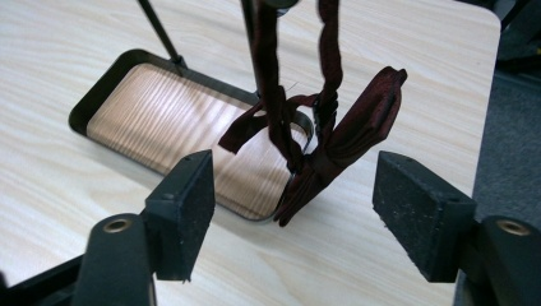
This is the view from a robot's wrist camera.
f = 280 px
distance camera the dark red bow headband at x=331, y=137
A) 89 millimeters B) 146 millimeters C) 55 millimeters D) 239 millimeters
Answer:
B)
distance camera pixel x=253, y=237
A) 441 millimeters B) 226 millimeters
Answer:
B)
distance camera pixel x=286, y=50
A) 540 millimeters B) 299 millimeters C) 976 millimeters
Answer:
B)
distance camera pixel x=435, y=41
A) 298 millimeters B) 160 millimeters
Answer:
A)
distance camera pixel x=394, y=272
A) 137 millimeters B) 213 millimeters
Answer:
B)
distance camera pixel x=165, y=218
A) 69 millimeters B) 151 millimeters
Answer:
A)
